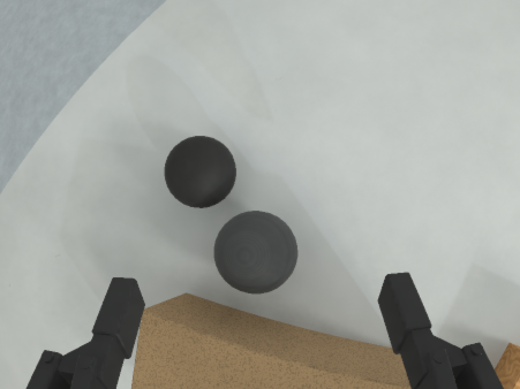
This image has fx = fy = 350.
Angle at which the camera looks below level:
76 degrees
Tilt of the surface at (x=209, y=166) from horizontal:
37 degrees
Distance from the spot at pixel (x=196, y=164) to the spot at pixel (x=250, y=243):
4.8 cm
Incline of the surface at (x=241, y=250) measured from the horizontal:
8 degrees
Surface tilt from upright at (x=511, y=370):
0 degrees
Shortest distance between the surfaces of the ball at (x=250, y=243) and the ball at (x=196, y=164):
1.2 cm
